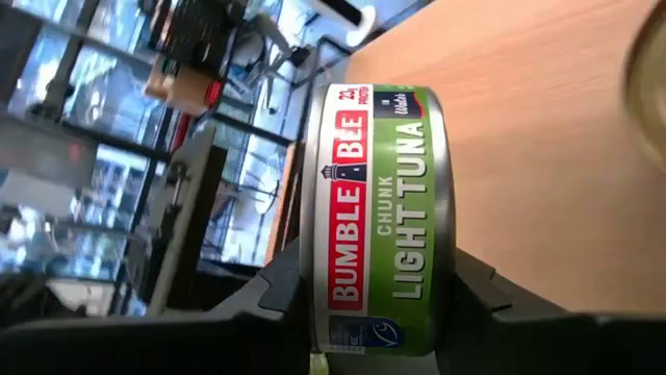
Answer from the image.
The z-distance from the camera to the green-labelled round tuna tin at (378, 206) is 7.4 centimeters.
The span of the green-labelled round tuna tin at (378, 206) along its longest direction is 6.7 centimeters.
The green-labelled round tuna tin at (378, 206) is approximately 3.4 centimeters in width.
